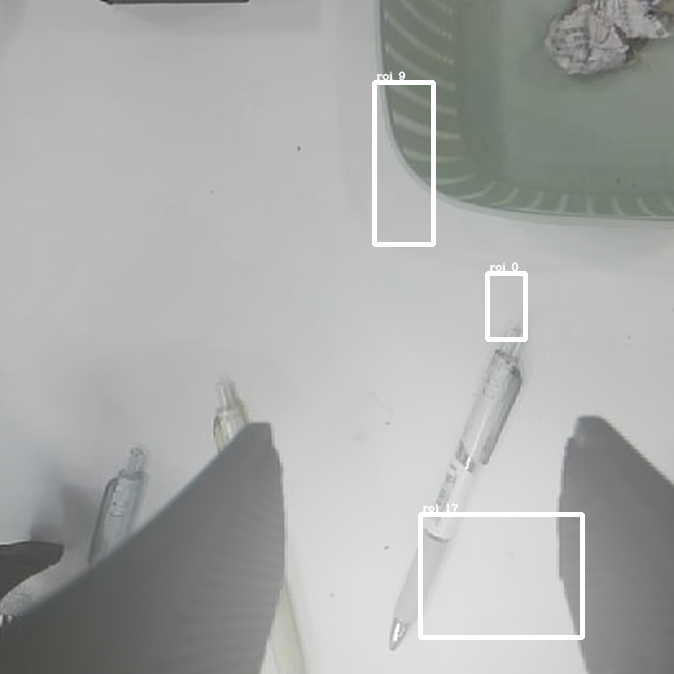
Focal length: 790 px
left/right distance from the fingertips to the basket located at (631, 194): Right: 9.1 cm
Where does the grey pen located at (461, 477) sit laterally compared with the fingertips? Right: 2.2 cm
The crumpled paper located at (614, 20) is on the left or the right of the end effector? Right
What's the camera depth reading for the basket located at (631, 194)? Approximately 32.3 cm
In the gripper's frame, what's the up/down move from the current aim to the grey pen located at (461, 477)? Down: 14.5 cm
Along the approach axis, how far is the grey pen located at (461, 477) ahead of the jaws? Approximately 17.2 cm
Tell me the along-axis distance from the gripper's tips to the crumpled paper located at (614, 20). Approximately 22.0 cm
